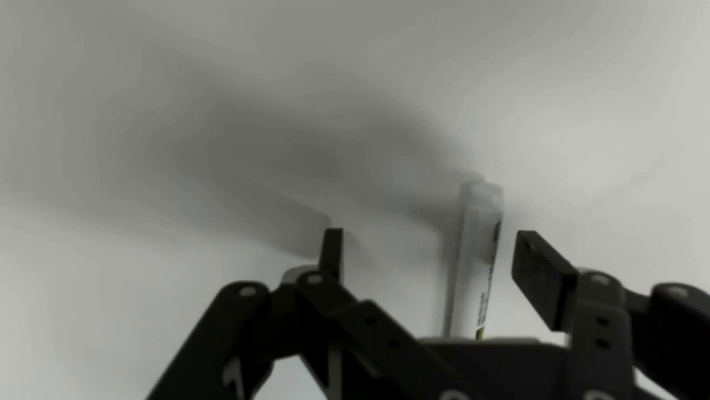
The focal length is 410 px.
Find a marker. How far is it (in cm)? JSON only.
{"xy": [476, 264], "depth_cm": 18.1}
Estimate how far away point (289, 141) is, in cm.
15.1
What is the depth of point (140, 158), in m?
0.145
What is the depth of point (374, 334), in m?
0.089
